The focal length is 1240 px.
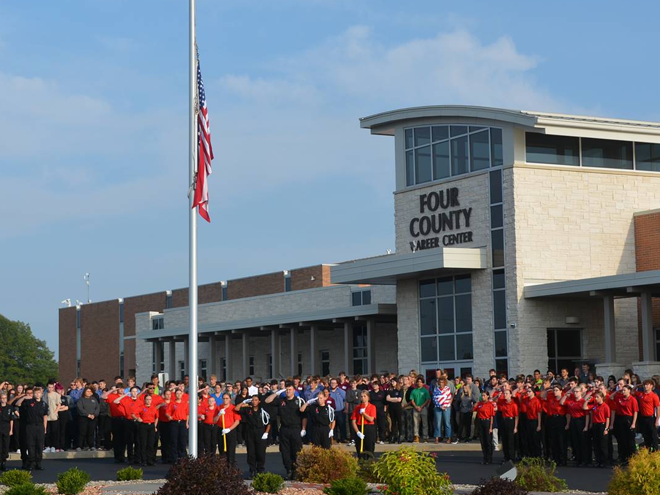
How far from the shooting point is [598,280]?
33209mm

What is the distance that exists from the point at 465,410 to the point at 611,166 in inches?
433

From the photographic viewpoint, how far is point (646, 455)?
45.0 feet

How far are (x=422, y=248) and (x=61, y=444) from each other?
50.9 feet

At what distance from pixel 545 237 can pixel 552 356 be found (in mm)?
3474

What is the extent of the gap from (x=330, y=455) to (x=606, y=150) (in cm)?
2275

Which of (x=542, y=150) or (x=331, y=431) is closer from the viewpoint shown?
(x=331, y=431)

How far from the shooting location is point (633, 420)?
21965 millimetres

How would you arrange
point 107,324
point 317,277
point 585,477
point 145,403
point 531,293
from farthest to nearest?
point 107,324 → point 317,277 → point 531,293 → point 145,403 → point 585,477

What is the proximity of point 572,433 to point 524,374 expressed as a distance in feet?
39.0

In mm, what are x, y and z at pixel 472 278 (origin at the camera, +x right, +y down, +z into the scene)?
(4287, 947, 37450)

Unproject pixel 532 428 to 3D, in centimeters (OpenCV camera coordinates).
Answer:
(391, 350, 2397)

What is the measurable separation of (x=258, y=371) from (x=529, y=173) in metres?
21.4

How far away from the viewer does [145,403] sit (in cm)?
2489

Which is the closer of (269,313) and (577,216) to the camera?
(577,216)

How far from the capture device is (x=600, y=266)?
36861mm

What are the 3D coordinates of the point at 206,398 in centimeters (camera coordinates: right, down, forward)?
(-230, 282, 2337)

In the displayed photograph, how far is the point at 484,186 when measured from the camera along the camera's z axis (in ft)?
122

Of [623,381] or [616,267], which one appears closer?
[623,381]

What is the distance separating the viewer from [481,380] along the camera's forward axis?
3382 centimetres

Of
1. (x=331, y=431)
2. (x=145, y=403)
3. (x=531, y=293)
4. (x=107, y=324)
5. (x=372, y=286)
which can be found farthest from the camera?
(x=107, y=324)

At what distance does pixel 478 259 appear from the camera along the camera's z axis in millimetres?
36778

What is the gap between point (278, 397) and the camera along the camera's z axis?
21.2 m
